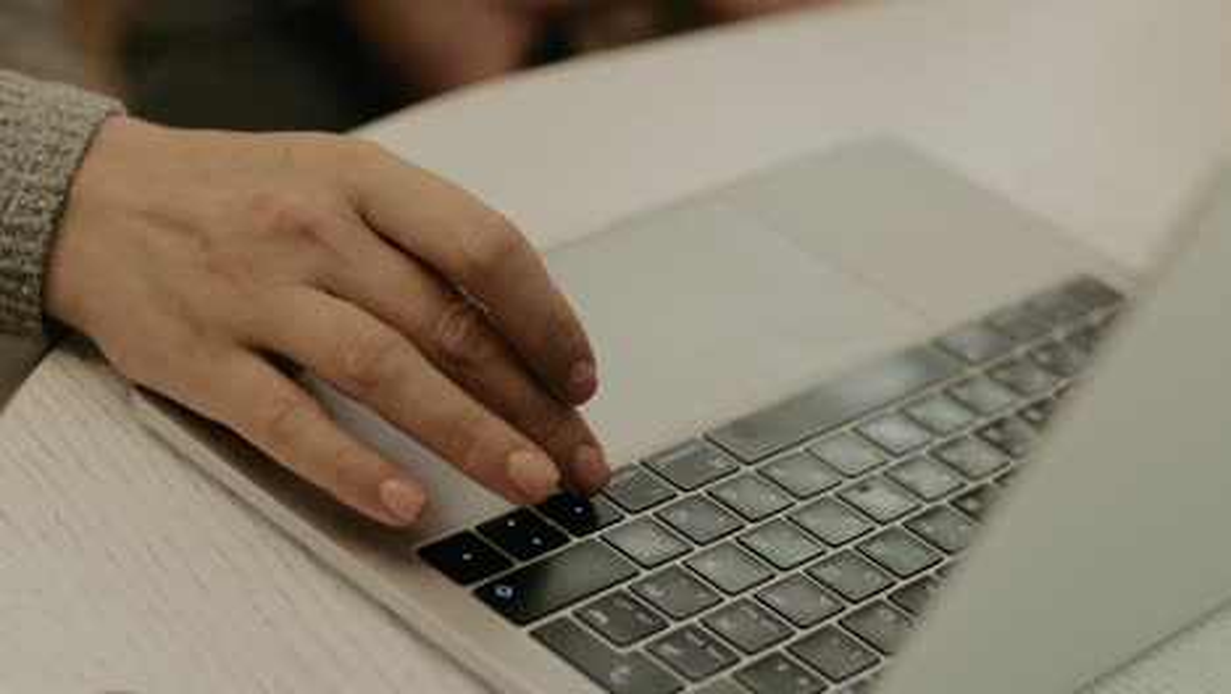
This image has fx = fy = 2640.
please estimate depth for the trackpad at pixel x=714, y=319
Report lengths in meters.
Roughly 0.918m.
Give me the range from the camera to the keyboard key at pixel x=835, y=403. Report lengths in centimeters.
88.2cm, roughly.
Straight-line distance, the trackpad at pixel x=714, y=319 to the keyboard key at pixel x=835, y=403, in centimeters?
My estimate is 6.1cm.
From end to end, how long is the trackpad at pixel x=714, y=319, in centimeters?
11.7cm end to end.
